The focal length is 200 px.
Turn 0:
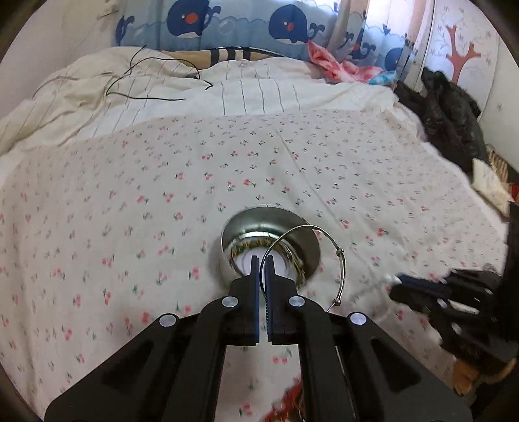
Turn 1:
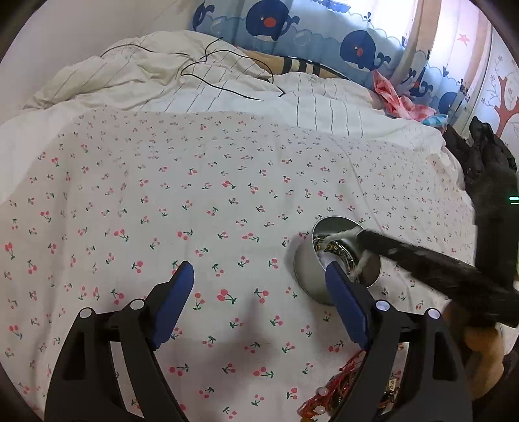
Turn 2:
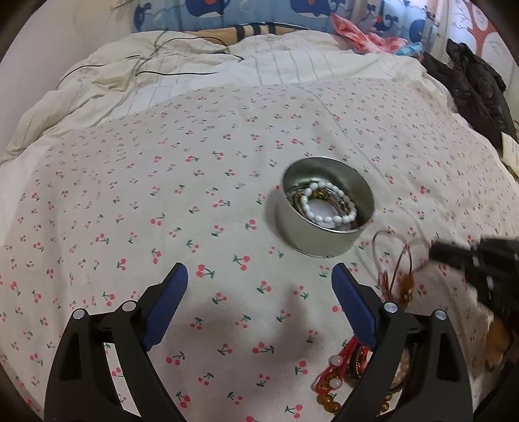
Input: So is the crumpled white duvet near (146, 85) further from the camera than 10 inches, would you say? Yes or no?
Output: Yes
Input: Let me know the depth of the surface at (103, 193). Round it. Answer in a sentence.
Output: From where the picture was taken, the surface at (103, 193) is about 9 inches away.
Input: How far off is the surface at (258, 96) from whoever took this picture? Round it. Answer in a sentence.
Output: The picture puts the surface at (258, 96) at a depth of 15 inches.
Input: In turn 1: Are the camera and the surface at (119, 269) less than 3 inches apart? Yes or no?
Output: No
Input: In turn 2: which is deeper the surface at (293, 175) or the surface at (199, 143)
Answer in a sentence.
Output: Seen from the camera, of the surface at (293, 175) and the surface at (199, 143) the further one is the surface at (199, 143).
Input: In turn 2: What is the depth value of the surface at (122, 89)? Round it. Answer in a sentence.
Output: Measured from the camera, the surface at (122, 89) is 17 inches away.
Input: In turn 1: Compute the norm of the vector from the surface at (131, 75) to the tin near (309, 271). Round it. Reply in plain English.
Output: Straight-line distance, the surface at (131, 75) to the tin near (309, 271): 26 inches.
